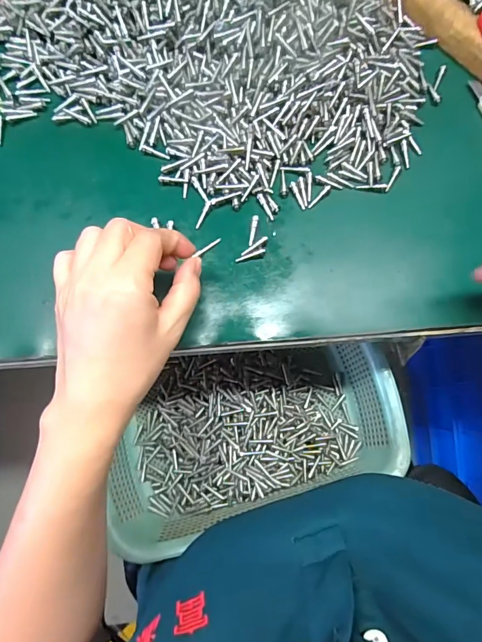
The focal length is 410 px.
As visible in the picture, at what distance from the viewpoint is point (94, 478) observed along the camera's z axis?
0.820ft

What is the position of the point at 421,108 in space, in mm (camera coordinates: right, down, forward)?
(155, -182, 355)

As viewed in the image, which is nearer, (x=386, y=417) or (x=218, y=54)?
(x=218, y=54)

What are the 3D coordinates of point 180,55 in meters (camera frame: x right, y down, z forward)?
(-0.050, -0.219, 0.342)

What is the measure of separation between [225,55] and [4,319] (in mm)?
274

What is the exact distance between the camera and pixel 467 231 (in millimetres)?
339

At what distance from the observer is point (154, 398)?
472mm

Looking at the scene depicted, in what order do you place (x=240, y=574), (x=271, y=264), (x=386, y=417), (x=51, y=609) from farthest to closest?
(x=386, y=417) → (x=271, y=264) → (x=51, y=609) → (x=240, y=574)

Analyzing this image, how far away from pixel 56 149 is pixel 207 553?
32.3cm

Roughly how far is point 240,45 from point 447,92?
0.598 ft

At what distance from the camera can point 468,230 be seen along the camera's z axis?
1.117ft

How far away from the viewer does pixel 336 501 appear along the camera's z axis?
9.37 inches

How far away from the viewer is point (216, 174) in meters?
0.331

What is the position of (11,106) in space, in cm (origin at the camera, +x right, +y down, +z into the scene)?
(-19.0, -17.7, 34.3)

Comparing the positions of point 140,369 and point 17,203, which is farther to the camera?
point 17,203

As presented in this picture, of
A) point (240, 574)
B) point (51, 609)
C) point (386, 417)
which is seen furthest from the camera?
point (386, 417)

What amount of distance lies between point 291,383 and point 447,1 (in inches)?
14.94

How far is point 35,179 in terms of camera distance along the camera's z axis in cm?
33.8

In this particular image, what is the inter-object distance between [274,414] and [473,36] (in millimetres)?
382

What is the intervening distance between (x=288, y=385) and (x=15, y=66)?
1.278 ft

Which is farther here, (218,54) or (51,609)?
(218,54)

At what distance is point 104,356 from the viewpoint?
23.2 cm

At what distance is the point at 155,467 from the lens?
453 millimetres
